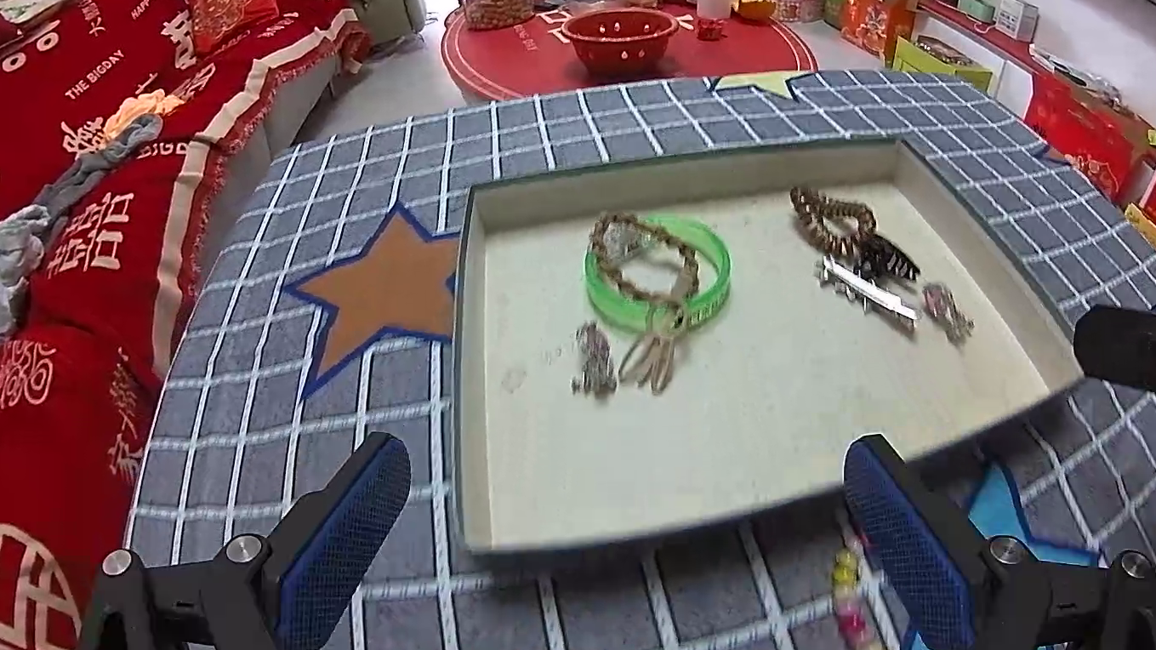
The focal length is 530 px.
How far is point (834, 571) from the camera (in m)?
0.165
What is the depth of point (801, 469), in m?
0.197
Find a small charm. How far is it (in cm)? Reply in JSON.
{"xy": [594, 356], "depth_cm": 23.1}
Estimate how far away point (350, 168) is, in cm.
39.3
